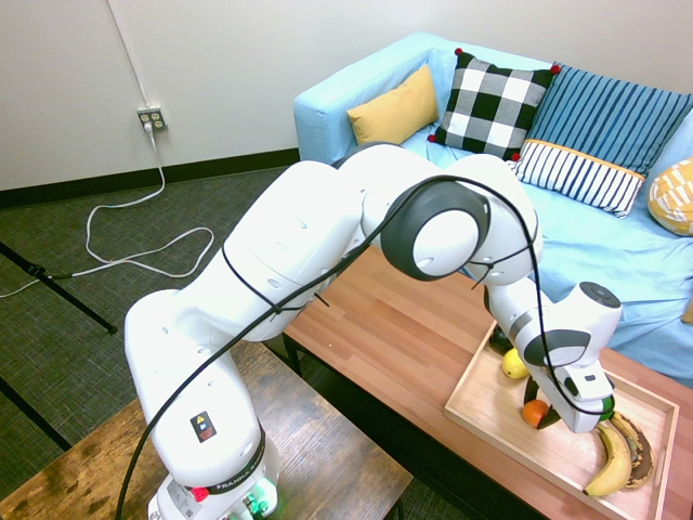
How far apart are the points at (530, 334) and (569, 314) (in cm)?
6.7
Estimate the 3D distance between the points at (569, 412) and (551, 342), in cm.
19.8
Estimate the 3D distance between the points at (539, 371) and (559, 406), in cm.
7.5
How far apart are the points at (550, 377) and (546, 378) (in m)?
0.015
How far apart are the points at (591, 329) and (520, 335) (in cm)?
10.9
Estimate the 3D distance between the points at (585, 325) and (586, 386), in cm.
12.0
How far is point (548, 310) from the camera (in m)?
0.689
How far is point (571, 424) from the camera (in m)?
0.765
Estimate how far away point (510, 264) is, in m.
0.523
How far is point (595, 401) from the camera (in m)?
0.730
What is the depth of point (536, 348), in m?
0.672
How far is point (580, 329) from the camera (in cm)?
67.2
